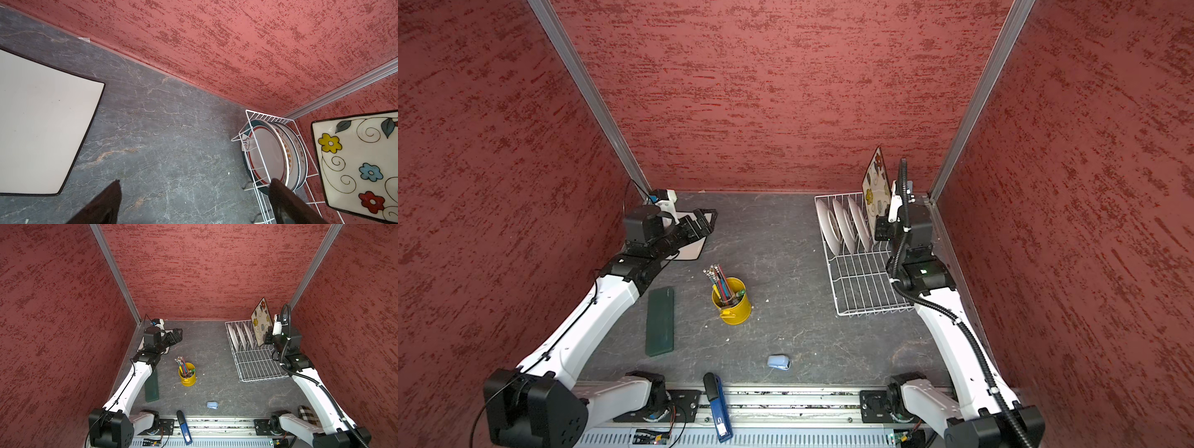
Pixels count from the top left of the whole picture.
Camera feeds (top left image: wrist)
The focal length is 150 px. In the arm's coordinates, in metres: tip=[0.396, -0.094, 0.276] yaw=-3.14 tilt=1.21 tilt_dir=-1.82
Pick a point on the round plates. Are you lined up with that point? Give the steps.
Round plates: at (271, 155)
Going straight down, the gripper lands at: (112, 215)
Offset right in the picture ≈ 0.342 m
Offset up in the picture ≈ 0.128 m
Picture right, in the arm's axes = (cos(yaw), sin(yaw)) = (cos(-3.14), sin(-3.14)) = (-1.000, -0.002)
Picture up, in the arm's axes = (-sin(yaw), cos(yaw)) = (0.002, -1.000)
Move = offset right · picture right + offset up · picture up = 0.342 · (-1.000, -0.002) + 0.128 · (0.002, -1.000) = (-0.342, -0.129) m
New position = tip + move = (0.396, -0.094) + (-0.342, -0.129) = (0.054, -0.223) m
Distance to move = √((-0.342)² + (-0.129)²) = 0.366 m
Lined up (within 0.02 m)? 0.366 ≥ 0.02, so no
